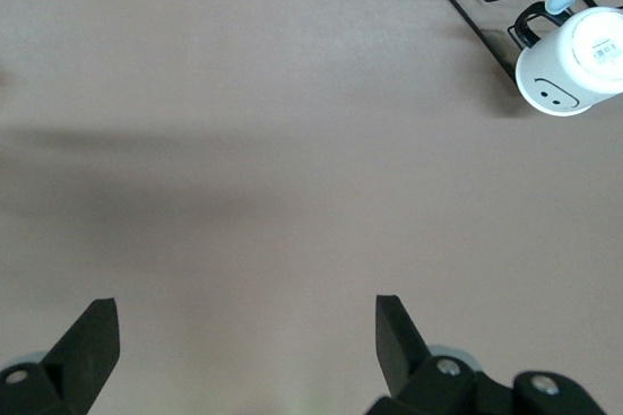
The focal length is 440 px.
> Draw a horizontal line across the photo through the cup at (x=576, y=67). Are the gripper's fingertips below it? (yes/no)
yes
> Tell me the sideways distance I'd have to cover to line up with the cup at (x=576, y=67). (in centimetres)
right 29.5 cm
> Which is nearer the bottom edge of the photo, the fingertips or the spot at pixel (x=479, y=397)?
the spot at pixel (x=479, y=397)
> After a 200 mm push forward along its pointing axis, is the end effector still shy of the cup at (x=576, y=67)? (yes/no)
yes
